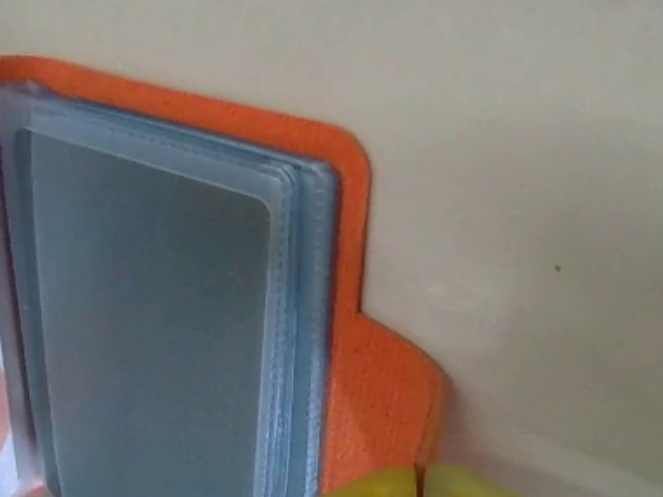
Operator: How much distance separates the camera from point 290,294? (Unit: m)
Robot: 0.109 meters.
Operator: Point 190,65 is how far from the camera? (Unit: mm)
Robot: 115 millimeters.
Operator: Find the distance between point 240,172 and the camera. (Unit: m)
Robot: 0.105 meters.
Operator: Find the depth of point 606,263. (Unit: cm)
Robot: 8.7 centimeters.
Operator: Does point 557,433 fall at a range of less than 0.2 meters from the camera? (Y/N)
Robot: Y.
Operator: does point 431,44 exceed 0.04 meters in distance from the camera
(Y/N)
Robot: Y.
